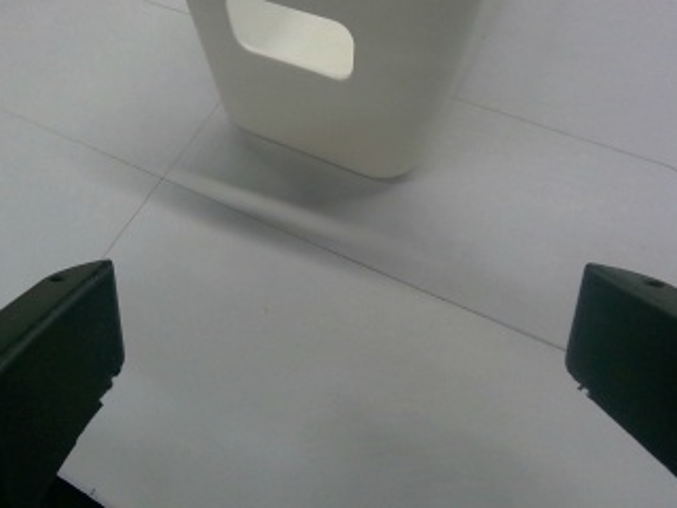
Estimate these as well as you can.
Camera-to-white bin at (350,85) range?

It's about 14.3 centimeters away.

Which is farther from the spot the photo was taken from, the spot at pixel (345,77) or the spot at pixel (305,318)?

The spot at pixel (305,318), by depth.

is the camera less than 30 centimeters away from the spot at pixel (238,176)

yes

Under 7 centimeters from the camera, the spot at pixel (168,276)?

no

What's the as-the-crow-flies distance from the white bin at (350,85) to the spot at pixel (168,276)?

They're about 9.5 centimeters apart.

